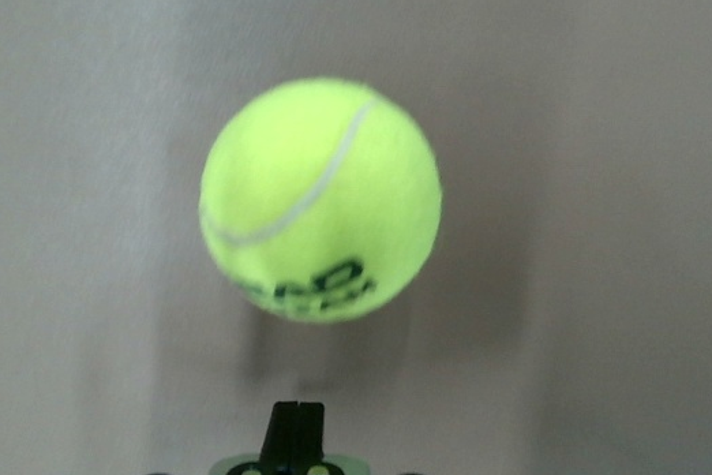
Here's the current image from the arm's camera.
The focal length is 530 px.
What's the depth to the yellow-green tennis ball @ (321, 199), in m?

0.121 metres

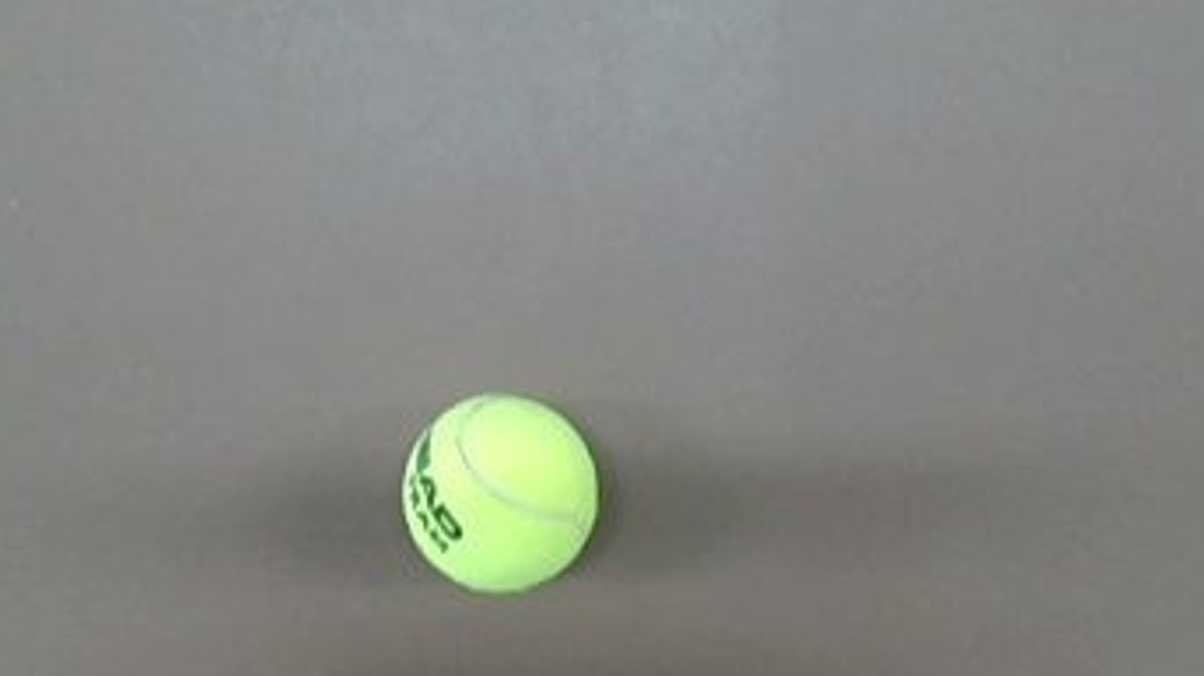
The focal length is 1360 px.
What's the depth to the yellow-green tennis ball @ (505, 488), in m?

0.435 metres

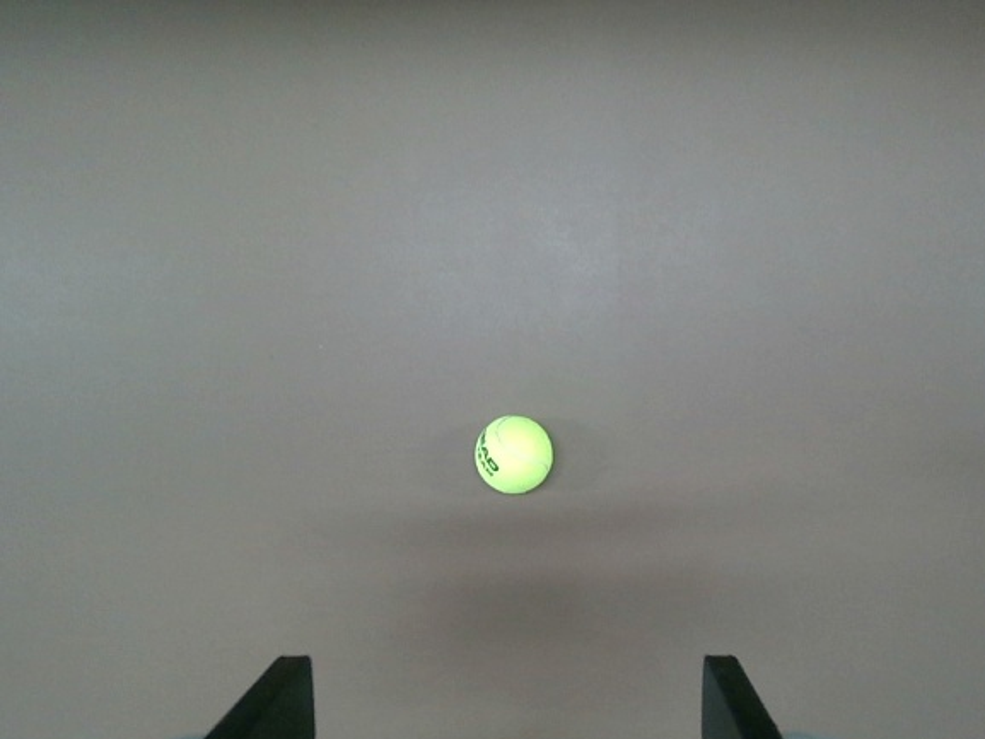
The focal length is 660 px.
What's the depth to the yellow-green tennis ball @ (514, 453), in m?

0.547 metres

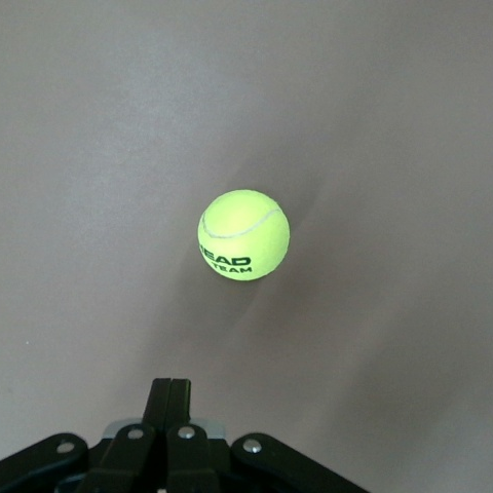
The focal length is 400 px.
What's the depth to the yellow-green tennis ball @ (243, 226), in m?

0.265 metres

